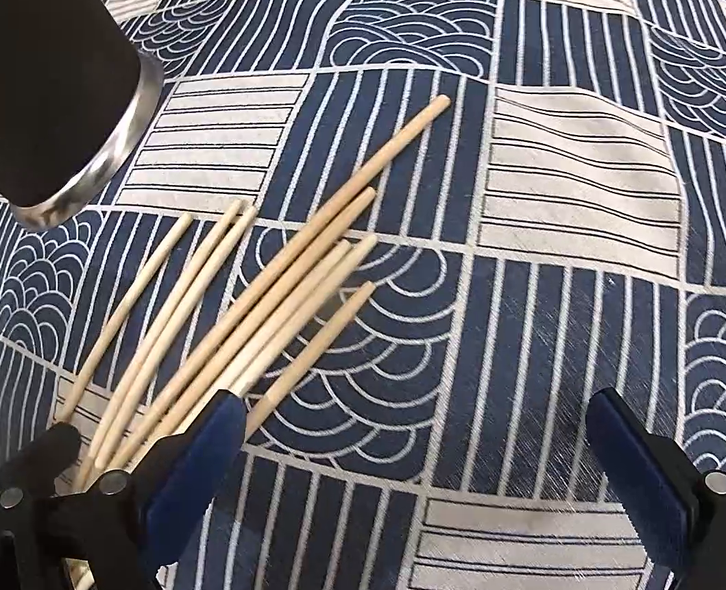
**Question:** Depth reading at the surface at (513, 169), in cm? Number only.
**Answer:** 13.2

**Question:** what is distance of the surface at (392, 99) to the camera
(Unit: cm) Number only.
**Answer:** 14.9

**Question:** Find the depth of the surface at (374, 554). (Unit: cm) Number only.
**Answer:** 10.6

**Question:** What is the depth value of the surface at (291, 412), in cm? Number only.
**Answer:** 12.2

